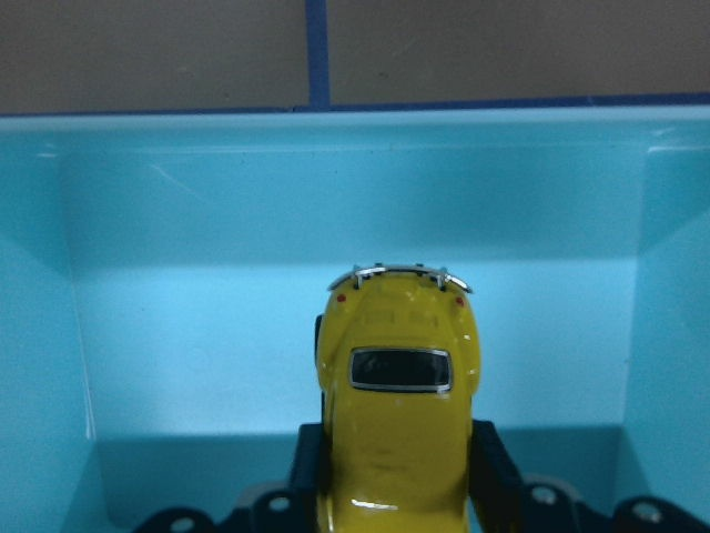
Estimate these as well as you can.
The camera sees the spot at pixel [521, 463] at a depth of 29 cm.
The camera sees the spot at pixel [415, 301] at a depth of 13 cm.
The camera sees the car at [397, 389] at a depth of 13 cm.
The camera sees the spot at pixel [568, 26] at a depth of 25 cm.
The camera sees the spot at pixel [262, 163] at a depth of 26 cm.
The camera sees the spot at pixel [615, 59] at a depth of 25 cm.
